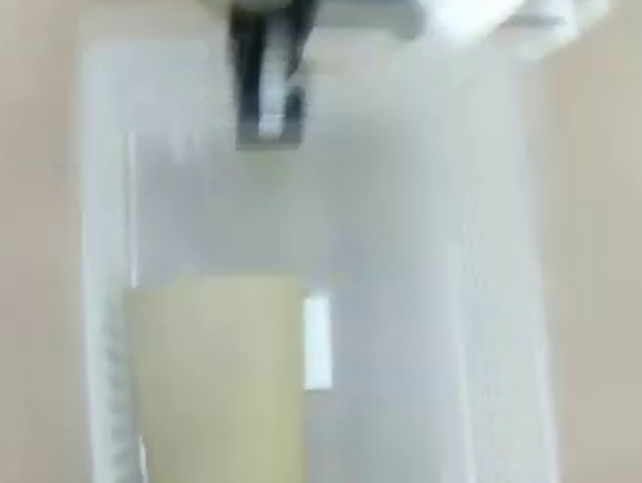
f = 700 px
Question: Distance of pixel (x=67, y=310) from the lens?
A. 352 millimeters
B. 589 millimeters
Answer: A

Question: Depth of pixel (x=32, y=205) minus depth of pixel (x=257, y=443)?
A. 41 millimeters
B. 88 millimeters
Answer: B

Question: Is the separation between pixel (x=356, y=367) and the camera under 200 millimeters?
A. Yes
B. No
Answer: B

Question: Can you tell me which is farther away, pixel (x=82, y=322) or pixel (x=604, y=24)?
A. pixel (x=604, y=24)
B. pixel (x=82, y=322)
Answer: A

